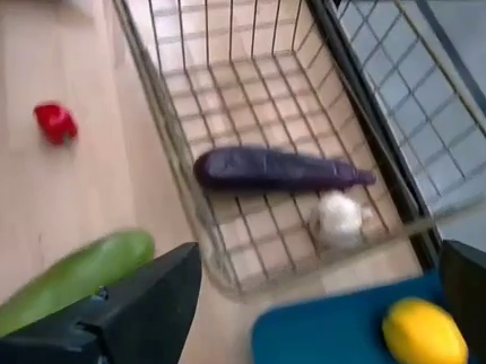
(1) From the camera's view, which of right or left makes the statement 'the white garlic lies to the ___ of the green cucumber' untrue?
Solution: Left.
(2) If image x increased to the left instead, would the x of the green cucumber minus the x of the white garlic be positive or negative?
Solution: Positive.
